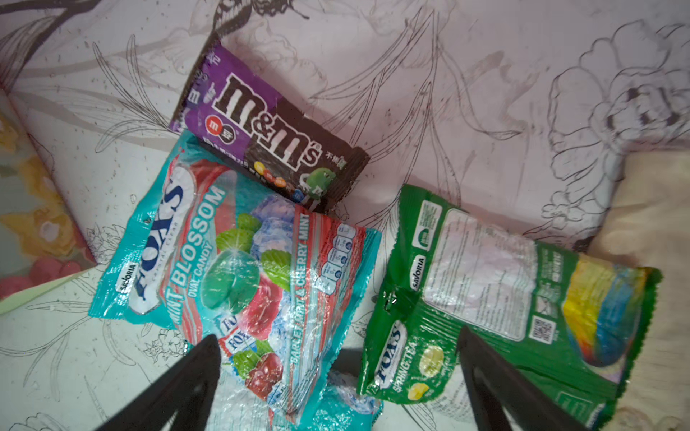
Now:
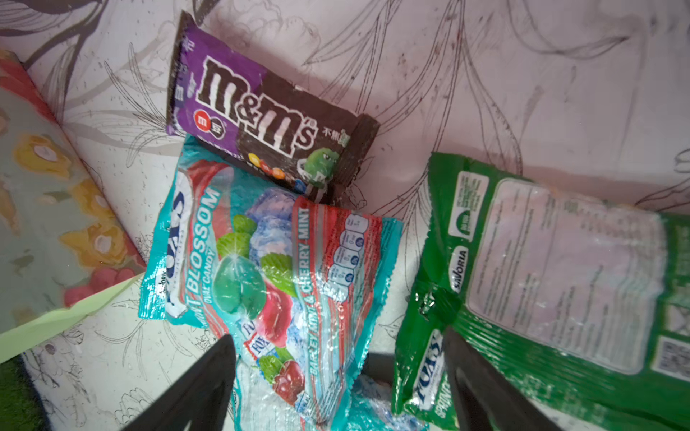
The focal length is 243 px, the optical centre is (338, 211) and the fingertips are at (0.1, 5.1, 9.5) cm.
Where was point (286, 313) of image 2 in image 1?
[274, 306]
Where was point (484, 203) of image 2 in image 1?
[438, 224]
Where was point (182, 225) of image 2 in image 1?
[177, 218]
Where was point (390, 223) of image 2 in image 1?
[371, 233]
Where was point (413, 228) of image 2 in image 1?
[383, 241]
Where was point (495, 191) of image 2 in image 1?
[445, 217]
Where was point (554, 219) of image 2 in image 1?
[480, 239]
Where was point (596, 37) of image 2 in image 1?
[504, 128]
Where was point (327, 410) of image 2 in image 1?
[299, 399]
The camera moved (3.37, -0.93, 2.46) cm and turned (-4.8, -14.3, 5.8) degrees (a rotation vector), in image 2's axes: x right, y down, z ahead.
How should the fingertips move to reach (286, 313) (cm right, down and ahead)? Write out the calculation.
Match in image 1: (274, 306)
Lens distortion: small
Without the rotation = (274, 306) rotated by (4.8, 14.3, -5.8) degrees = (345, 284)
Disparity in x = 345 - 286 = 59 px
Pixels from centre = 345 - 338 = 7 px
Depth = (focal length · move right - pixels from centre · move ahead) / disparity = (243 · 3.37 - 7 · 2.46) / 59 = (818.91 - 17.22) / 59 = 801.69 / 59 = 13.6 cm
Right of the camera ≈ -2.9 cm
Down from the camera ≈ 5.4 cm
Offset = (right, down, depth) - fingertips = (-2.9, 5.4, 13.6) - (0.1, 5.1, 9.5) = (-3.0, 0.3, 4.1) cm
Between the fingers? no
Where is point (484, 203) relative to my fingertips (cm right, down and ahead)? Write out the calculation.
Match in image 1: (438, 224)
Lens distortion: small
Without the rotation = (438, 224) rotated by (4.8, 14.3, -5.8) degrees = (519, 189)
Disparity in x = 519 - 484 = 35 px
Pixels from centre = 519 - 338 = 181 px
Depth = (focal length · move right - pixels from centre · move ahead) / disparity = (243 · 3.37 - 181 · 2.46) / 35 = (818.91 - 445.26) / 35 = 373.65 / 35 = 10.7 cm
Right of the camera = (x - centre x) · depth / focal length = (484 - 338) · 10.7 / 243 = 6.4 cm
Down from the camera = (y - centre y) · depth / focal length = (203 - 211) · 10.7 / 243 = -0.4 cm
Offset = (right, down, depth) - fingertips = (6.4, -0.4, 10.7) - (0.1, 5.1, 9.5) = (6.3, -5.5, 1.2) cm
Between the fingers? no
